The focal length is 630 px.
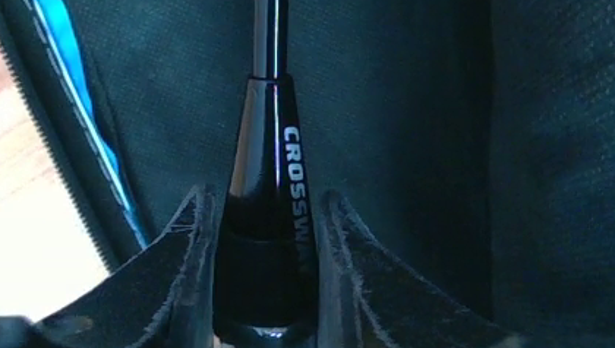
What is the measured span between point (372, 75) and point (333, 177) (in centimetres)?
3.6

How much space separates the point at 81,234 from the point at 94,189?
0.058 ft

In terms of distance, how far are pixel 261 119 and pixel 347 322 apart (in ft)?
0.151

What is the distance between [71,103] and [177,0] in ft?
0.134

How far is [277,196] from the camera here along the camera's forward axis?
0.399ft

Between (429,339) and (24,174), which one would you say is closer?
(429,339)

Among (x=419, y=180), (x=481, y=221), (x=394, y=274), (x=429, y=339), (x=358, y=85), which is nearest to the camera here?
(x=429, y=339)

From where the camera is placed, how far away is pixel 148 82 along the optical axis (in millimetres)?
175

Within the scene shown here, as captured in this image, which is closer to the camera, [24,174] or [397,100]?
[24,174]

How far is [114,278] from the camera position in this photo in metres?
0.093

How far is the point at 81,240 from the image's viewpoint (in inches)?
7.56

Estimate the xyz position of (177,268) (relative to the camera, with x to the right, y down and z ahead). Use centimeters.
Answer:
(-2.0, 1.4, 9.6)

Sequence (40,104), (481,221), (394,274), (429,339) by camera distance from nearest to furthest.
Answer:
1. (429,339)
2. (394,274)
3. (40,104)
4. (481,221)

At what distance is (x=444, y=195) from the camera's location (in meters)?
0.235

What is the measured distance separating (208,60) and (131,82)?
22 mm

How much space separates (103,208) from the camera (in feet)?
0.610

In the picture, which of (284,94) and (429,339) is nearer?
(429,339)

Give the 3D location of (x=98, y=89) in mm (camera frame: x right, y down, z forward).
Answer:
(-58, -23, 172)

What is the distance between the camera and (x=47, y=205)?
183 millimetres

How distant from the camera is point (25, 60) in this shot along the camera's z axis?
16.1cm

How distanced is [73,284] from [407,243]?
118 mm

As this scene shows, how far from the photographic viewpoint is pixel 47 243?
0.617ft

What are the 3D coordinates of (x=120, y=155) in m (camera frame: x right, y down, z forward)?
(-0.054, -0.005, 0.182)
